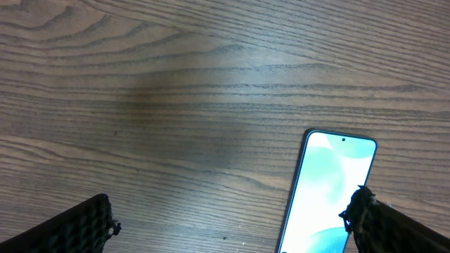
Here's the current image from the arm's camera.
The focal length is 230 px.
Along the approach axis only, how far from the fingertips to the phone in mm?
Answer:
122
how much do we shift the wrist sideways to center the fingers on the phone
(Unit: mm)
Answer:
112 to the right
